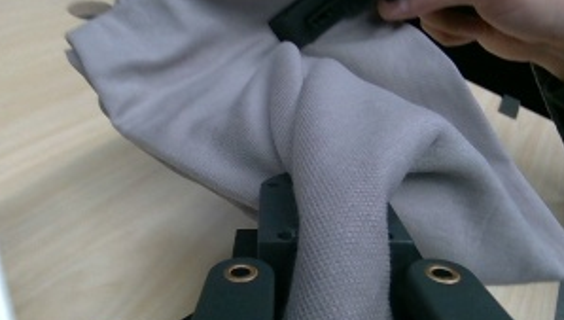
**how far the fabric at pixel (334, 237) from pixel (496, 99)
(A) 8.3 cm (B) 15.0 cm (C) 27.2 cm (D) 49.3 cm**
D

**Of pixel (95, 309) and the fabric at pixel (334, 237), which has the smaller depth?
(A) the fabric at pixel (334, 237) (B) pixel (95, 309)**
A

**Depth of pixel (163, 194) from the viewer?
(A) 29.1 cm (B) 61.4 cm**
A

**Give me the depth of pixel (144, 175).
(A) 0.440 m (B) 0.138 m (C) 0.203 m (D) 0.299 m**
D

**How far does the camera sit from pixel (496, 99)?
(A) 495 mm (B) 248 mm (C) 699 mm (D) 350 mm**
A

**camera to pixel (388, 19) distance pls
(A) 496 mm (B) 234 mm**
B

